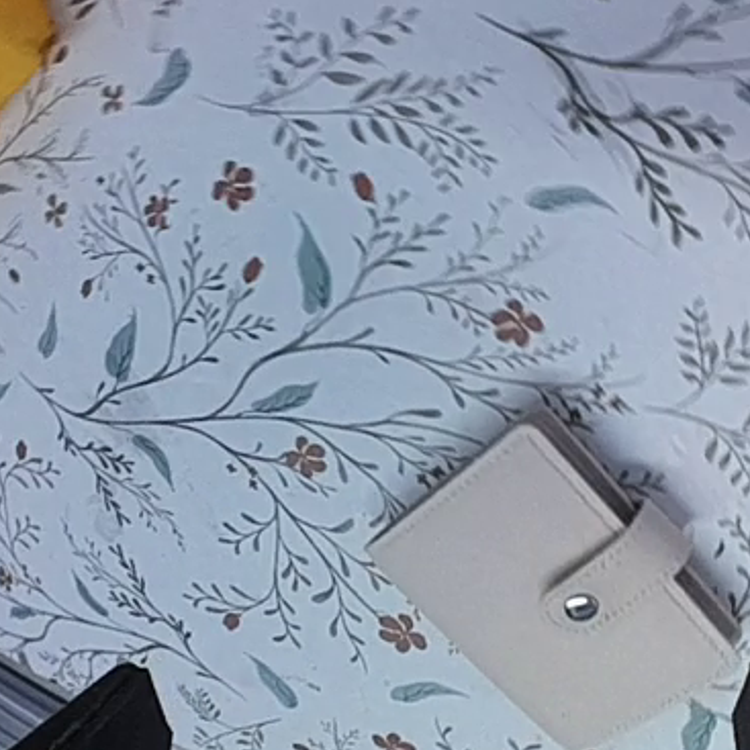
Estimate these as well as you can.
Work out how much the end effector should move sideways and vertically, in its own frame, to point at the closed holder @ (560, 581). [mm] right by 33 / down by 55
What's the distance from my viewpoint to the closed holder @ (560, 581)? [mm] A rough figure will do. 193
